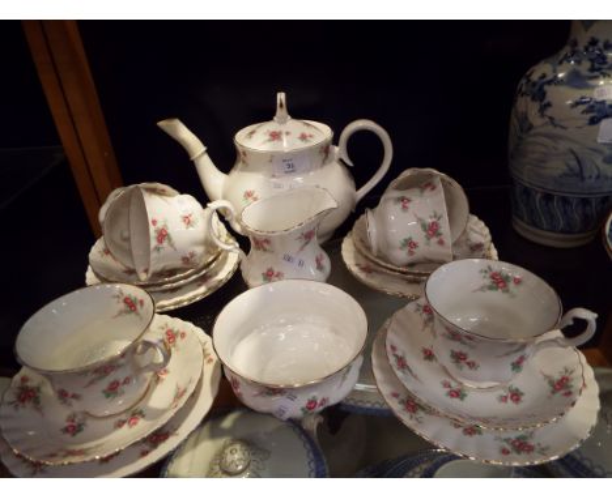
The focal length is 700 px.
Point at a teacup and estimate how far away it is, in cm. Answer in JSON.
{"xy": [494, 319], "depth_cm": 55.8}
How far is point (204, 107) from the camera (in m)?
0.74
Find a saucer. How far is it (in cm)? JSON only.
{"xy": [487, 438], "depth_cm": 49.3}
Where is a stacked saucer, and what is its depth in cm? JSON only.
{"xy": [492, 409], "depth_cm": 50.9}
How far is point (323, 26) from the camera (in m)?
0.70
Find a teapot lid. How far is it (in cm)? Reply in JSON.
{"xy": [283, 132], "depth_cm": 65.4}
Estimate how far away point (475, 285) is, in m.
0.56
